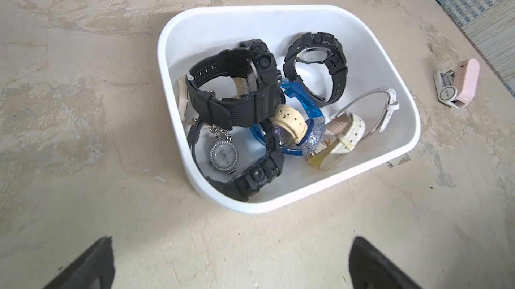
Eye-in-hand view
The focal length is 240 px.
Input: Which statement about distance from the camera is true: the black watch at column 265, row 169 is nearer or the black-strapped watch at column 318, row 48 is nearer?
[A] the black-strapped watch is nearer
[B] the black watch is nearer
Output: [B] the black watch is nearer
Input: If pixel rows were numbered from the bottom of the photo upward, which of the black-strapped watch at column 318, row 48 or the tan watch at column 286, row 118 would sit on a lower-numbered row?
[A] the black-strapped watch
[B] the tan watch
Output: [B] the tan watch
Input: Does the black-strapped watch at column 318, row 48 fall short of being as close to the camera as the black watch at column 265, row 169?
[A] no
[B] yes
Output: [B] yes
